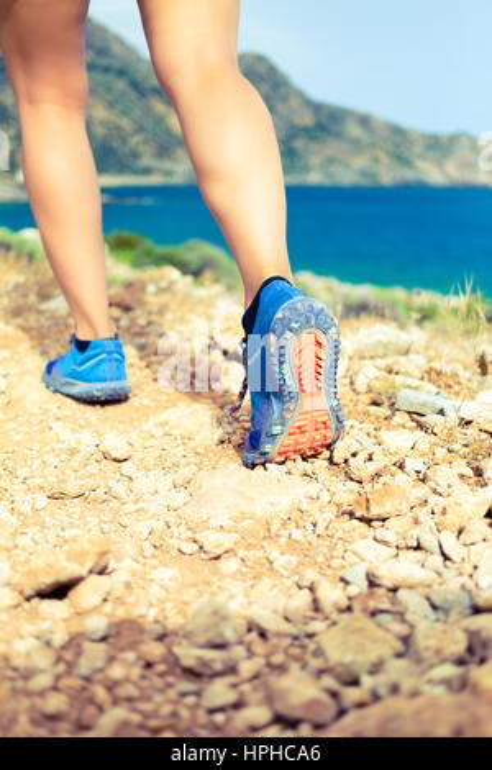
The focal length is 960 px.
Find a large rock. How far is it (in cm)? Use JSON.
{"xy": [356, 646], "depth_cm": 80.8}
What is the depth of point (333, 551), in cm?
94.5
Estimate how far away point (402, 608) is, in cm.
85.7
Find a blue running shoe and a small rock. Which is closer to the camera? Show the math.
Blue running shoe: at (291, 377), depth ≈ 104.3 cm
Small rock: at (63, 567), depth ≈ 88.6 cm
Compare the depths: 88.6 < 104.3
Closer: small rock
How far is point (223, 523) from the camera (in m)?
0.994
